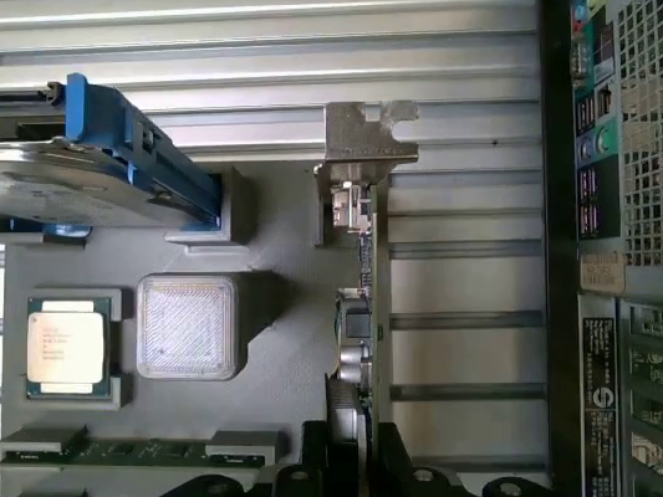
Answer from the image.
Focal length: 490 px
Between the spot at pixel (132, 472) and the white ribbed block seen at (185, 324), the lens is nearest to the white ribbed block seen at (185, 324).
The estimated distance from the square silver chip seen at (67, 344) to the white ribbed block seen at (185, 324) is 16.4 cm.
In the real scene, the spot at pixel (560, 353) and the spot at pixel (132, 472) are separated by 22.4 cm, point to point.
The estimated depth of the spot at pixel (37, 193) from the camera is 16.8 cm.
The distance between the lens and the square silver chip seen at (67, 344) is 25.3 cm.
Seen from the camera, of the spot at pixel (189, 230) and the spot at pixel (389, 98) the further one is the spot at pixel (389, 98).
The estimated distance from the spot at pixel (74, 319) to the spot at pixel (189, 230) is 8.3 cm.
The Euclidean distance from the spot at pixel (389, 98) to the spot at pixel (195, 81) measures 11.3 cm.
